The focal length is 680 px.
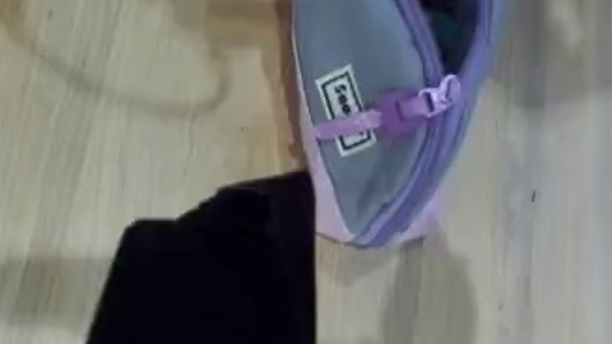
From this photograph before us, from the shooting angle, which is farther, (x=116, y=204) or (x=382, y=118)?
(x=116, y=204)

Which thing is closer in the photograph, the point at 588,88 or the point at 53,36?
the point at 53,36

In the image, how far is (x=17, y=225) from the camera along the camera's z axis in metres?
0.331

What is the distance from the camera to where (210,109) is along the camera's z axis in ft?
1.188

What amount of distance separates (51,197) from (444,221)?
0.674 feet

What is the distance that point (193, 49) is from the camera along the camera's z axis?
0.367 meters

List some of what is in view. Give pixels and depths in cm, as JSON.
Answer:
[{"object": "bag", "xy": [373, 21], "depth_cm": 29.9}]

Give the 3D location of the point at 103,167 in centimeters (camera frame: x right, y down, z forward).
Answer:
(-10.2, -0.3, 34.5)

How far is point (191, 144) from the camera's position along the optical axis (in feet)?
1.169

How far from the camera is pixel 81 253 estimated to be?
33.4 cm

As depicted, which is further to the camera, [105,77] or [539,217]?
[539,217]

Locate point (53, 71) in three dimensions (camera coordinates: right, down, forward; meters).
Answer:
(-0.130, -0.052, 0.350)

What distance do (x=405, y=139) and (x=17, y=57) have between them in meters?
0.202

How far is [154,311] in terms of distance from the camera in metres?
0.117

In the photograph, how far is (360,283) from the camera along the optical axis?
359mm

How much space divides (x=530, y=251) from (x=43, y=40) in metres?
0.287

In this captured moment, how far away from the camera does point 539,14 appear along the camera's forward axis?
418mm

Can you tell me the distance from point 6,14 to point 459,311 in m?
0.284
